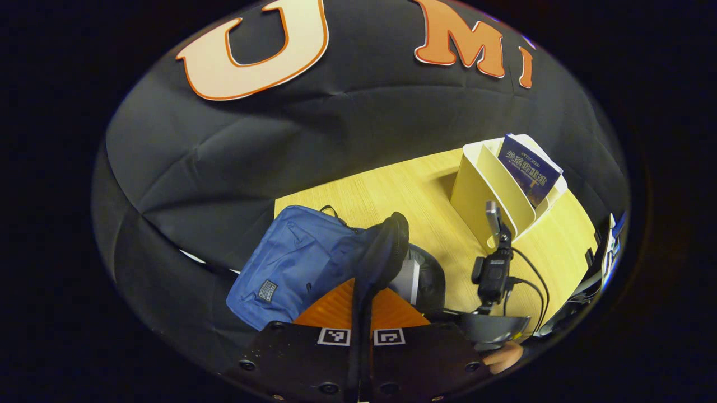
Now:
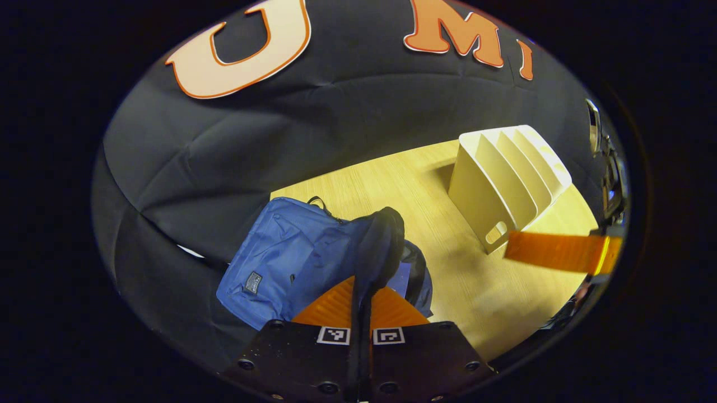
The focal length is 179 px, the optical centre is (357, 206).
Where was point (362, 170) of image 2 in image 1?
[367, 178]
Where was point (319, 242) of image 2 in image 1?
[335, 251]
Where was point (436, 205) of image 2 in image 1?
[438, 211]
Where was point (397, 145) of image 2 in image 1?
[402, 154]
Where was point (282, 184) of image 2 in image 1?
[288, 191]
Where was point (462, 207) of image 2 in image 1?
[464, 213]
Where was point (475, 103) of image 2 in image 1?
[476, 113]
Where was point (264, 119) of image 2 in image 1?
[275, 125]
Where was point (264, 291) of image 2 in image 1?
[279, 300]
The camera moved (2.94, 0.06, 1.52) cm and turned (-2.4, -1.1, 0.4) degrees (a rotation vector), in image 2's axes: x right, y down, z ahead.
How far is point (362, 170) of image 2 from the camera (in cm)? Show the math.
In image 1: (367, 178)
Lens distortion: small
Corrected for the turn = (367, 178) rotated by (2.4, 1.1, -0.4) degrees = (370, 170)
Shift in x = 370 - 362 = 8 px, too small to triangulate
Estimated depth: about 58.3 cm
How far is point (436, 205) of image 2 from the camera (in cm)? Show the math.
In image 1: (438, 211)
Lens distortion: small
Corrected for the turn = (438, 211) rotated by (2.4, 1.1, -0.4) degrees = (442, 203)
Shift in x = 442 - 436 = 6 px, too small to triangulate
Estimated depth: about 45.8 cm
